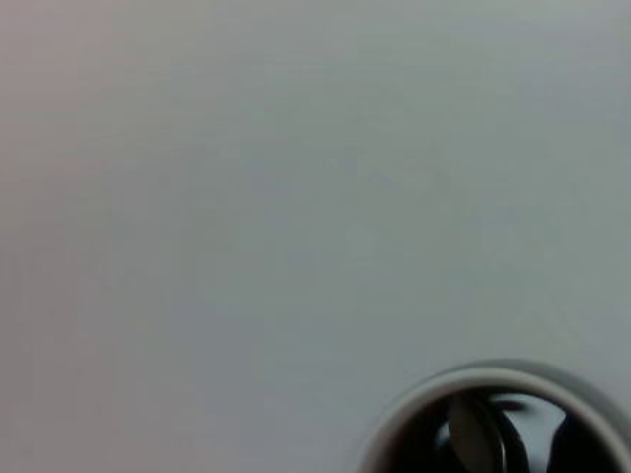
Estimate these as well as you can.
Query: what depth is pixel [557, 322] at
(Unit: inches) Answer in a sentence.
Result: From the viewpoint of this photo, pixel [557, 322] is 13 in away.
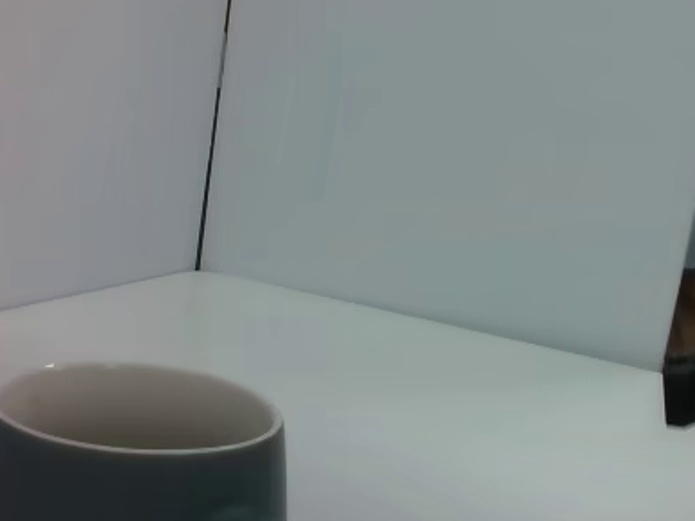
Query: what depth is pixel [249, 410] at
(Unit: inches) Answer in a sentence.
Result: From the viewpoint of this photo, pixel [249, 410] is 13 in away.
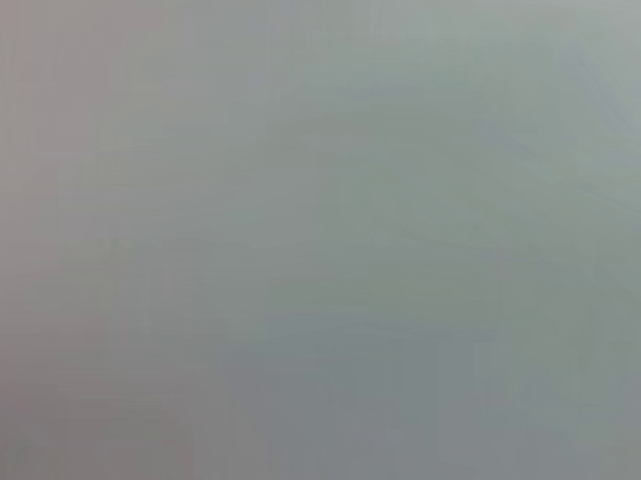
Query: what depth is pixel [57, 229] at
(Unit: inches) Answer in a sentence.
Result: From the viewpoint of this photo, pixel [57, 229] is 20 in away.
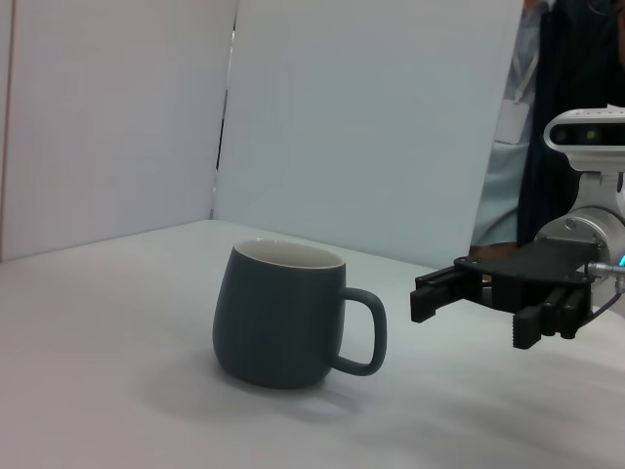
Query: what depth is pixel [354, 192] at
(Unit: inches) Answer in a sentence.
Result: From the viewpoint of this photo, pixel [354, 192] is 34 in away.
